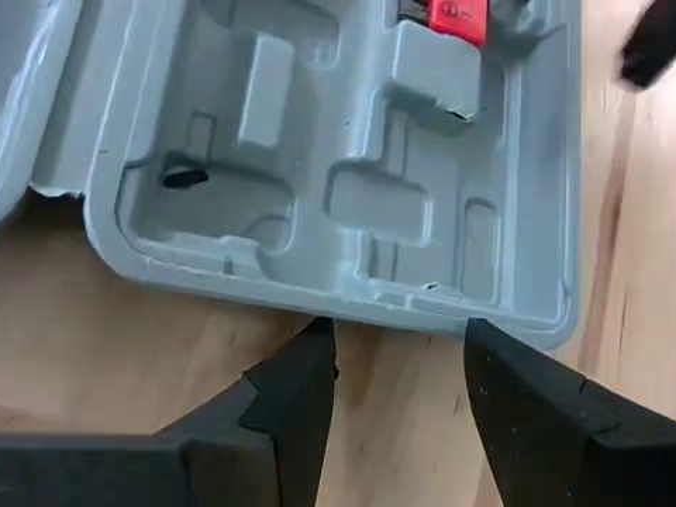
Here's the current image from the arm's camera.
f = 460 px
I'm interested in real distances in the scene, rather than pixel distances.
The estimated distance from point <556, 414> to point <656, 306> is 0.145m.
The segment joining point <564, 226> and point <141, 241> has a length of 0.106m.
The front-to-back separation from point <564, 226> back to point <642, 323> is 0.044m.
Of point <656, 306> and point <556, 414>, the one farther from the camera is point <656, 306>.
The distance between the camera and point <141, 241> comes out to 0.086m.
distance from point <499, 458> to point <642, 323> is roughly 0.122m
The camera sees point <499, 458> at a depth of 0.082m.
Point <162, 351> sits 0.101m from the camera.
